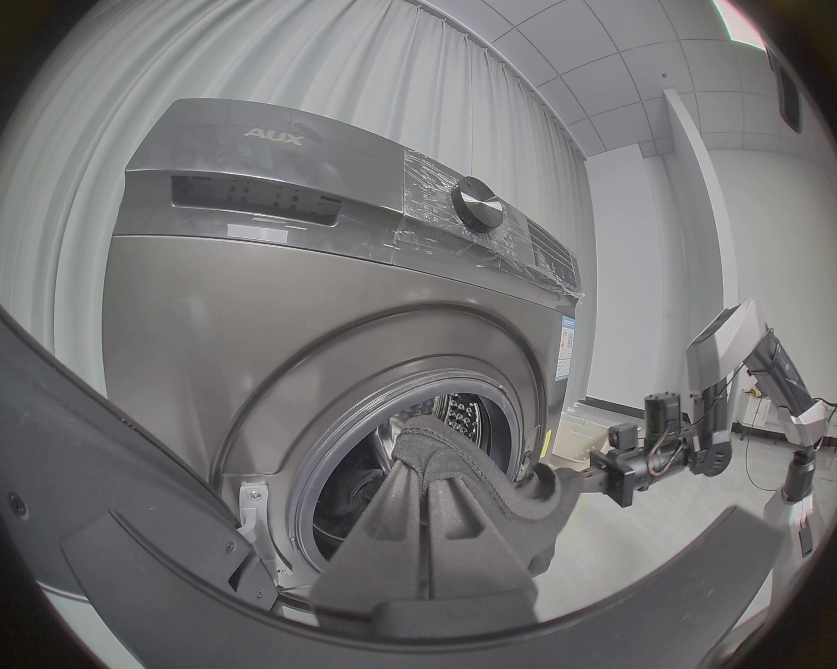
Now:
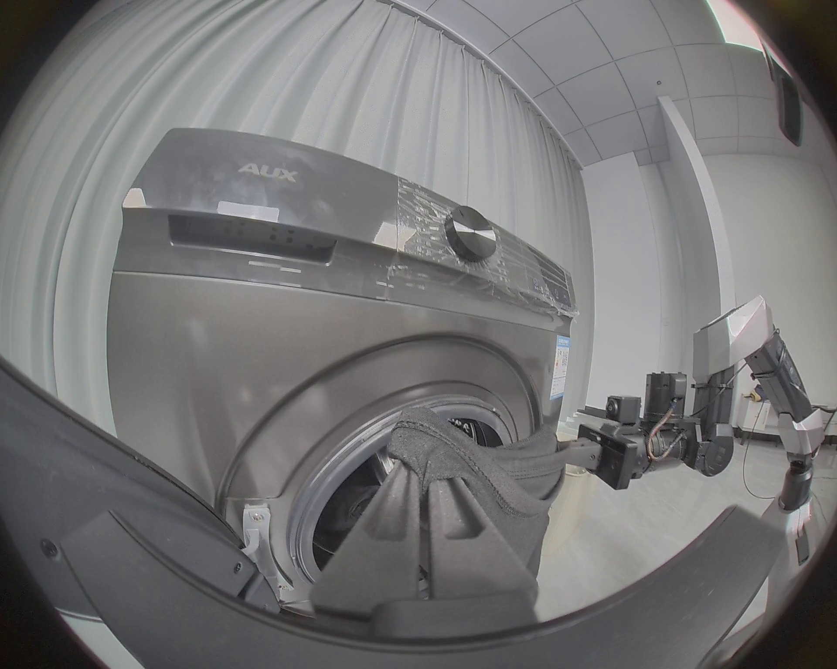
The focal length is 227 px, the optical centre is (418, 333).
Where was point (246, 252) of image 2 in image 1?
[249, 213]
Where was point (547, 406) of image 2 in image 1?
[552, 388]
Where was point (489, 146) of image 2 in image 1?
[493, 132]
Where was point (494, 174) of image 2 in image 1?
[497, 159]
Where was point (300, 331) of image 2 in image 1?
[302, 293]
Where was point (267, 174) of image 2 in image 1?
[273, 138]
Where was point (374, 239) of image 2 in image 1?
[381, 203]
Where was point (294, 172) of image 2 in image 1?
[300, 137]
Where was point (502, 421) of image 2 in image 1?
[508, 399]
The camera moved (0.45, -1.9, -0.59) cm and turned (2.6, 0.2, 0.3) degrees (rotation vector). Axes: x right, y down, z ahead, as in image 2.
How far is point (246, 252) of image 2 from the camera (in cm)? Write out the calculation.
Match in image 1: (249, 213)
Lens distortion: too large to triangulate
Depth ~ 12.8 cm
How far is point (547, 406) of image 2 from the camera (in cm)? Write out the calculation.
Match in image 1: (552, 388)
Lens distortion: too large to triangulate
Depth ~ 35.4 cm
